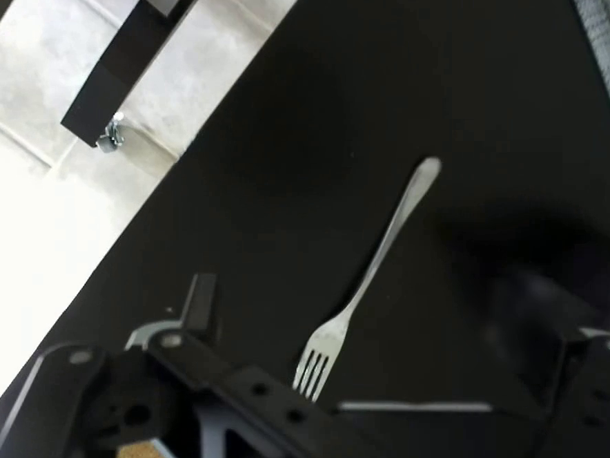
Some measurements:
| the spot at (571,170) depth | 32 centimeters. |
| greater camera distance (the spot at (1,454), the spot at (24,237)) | The spot at (24,237). |
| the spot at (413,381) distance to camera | 35 centimeters. |
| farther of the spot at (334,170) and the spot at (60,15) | The spot at (60,15). |
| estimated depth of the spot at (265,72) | 29 centimeters. |
